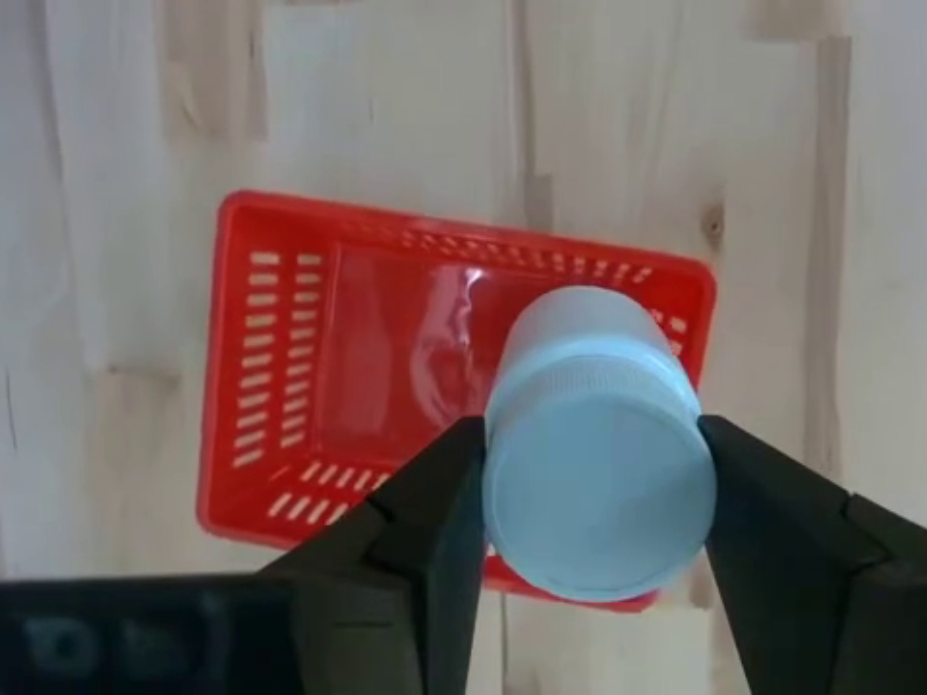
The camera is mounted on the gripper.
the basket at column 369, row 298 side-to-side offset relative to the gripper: Left 8.0cm
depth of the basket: 24.7cm
